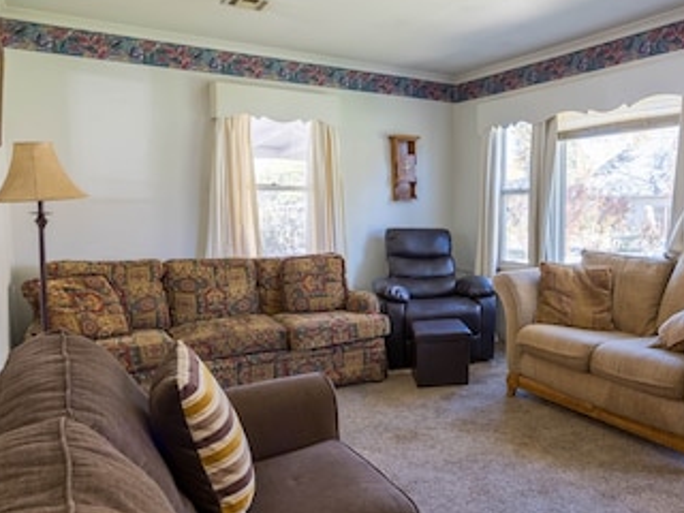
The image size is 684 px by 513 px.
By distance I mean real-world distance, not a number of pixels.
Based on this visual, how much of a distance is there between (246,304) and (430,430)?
5.55 ft

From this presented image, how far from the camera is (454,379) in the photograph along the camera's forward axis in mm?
3753

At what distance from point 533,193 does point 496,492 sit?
110 inches

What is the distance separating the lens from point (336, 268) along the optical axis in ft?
14.2

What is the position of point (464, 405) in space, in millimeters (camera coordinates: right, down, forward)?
(763, 901, 3390)

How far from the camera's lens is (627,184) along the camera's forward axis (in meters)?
3.84

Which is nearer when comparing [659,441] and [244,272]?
[659,441]

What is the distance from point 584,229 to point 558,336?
148 cm

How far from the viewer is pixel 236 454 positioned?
1.41m

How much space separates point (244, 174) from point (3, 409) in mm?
3448

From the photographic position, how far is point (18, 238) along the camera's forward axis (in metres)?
3.97

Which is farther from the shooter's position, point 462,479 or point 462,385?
point 462,385

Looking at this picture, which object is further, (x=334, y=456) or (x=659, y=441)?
(x=659, y=441)

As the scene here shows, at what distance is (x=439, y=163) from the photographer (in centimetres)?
533

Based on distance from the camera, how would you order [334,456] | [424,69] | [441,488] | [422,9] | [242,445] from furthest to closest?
[424,69] → [422,9] → [441,488] → [334,456] → [242,445]

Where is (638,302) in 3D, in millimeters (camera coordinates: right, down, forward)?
(1772, 275, 3165)

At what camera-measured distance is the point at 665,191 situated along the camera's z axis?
3565 millimetres

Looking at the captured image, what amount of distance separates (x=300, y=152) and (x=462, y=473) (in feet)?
9.84

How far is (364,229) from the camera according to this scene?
5042 millimetres

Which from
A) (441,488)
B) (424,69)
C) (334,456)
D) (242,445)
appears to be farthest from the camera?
(424,69)

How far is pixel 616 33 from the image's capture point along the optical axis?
365 centimetres

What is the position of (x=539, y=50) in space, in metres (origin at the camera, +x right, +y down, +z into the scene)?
(1.57, -1.63, 4.29)

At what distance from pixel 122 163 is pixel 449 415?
2812 mm
